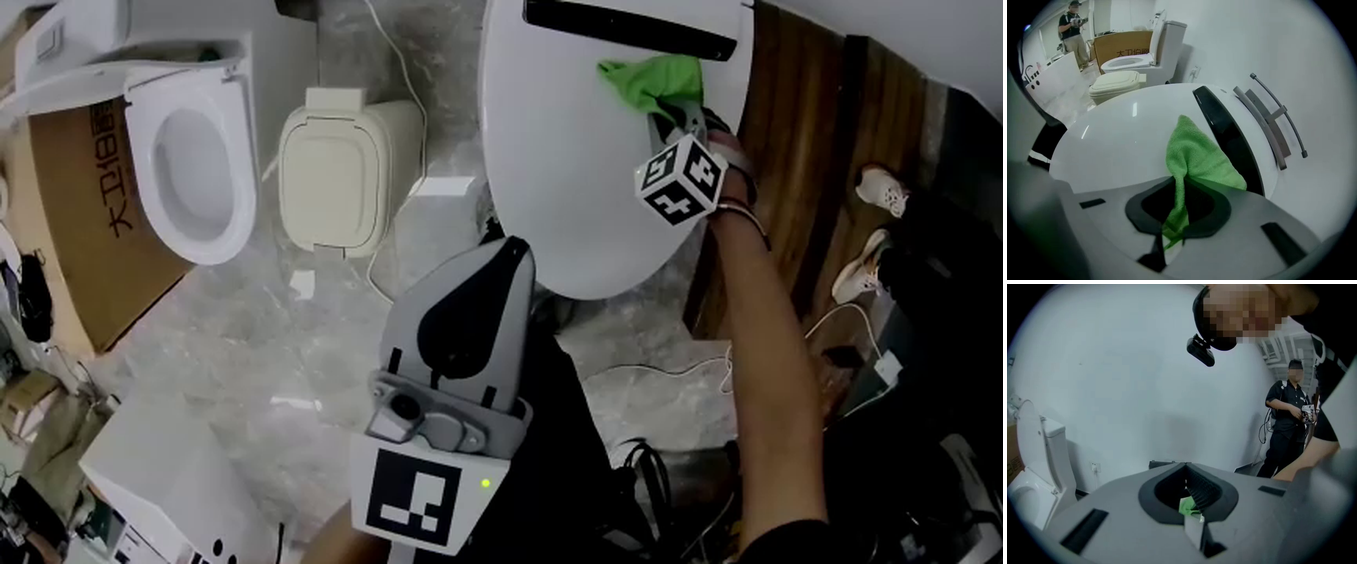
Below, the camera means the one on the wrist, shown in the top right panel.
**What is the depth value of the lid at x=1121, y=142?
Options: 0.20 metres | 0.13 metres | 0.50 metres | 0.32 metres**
0.13 metres

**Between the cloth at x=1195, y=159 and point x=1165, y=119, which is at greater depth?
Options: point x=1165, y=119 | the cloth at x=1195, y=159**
point x=1165, y=119

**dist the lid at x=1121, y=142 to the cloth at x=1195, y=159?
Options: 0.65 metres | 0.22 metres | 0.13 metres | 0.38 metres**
0.13 metres

